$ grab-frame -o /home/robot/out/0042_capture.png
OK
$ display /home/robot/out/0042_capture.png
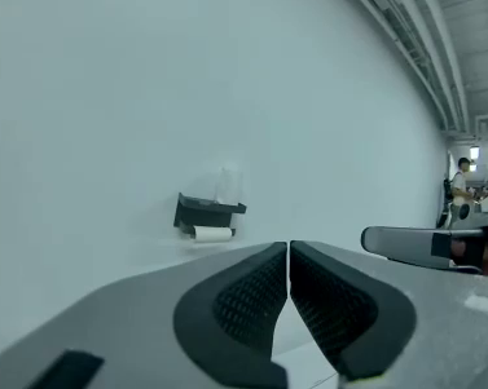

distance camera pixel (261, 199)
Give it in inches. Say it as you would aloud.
Twenty-eight inches.
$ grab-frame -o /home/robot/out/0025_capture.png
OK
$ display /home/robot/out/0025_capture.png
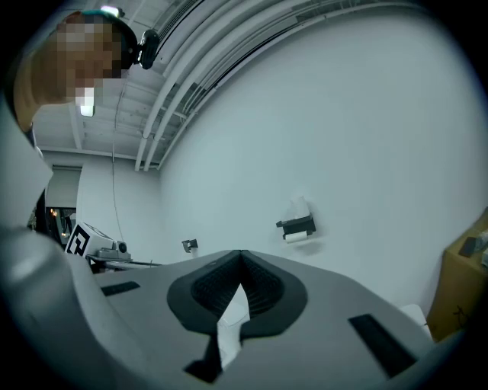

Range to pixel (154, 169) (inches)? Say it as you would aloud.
Eighty-six inches.
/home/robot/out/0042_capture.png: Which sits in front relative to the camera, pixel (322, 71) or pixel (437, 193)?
Pixel (322, 71).
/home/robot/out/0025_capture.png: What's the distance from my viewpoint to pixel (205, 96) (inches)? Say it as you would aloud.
Forty-two inches.
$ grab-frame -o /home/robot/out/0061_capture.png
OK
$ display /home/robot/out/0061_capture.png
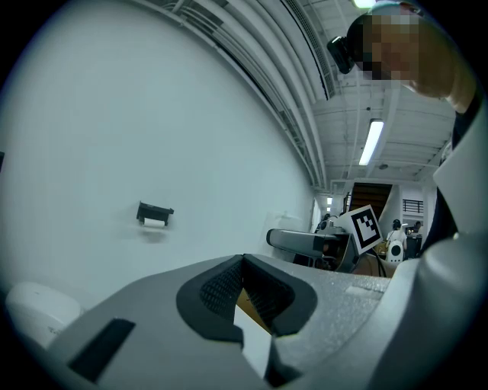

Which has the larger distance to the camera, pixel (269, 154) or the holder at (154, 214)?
Pixel (269, 154).
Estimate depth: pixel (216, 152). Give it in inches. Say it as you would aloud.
Thirty-three inches.
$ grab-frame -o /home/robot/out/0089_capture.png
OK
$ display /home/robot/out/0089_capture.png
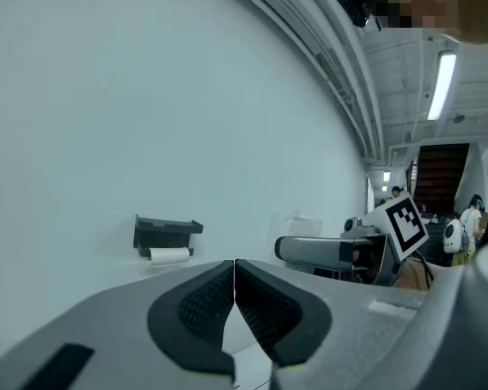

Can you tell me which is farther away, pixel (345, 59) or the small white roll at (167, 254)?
Pixel (345, 59).
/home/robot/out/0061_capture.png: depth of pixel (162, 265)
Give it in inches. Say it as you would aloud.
Twenty-two inches.
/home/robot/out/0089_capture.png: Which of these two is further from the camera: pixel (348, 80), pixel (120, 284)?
Pixel (348, 80).
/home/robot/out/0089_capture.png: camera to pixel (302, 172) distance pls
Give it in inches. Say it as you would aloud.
Thirty-eight inches.
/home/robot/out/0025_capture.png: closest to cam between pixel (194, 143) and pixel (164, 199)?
Pixel (194, 143).
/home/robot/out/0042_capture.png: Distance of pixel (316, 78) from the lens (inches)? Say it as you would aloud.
Thirty inches.
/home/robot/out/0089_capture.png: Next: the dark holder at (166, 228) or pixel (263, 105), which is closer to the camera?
The dark holder at (166, 228).
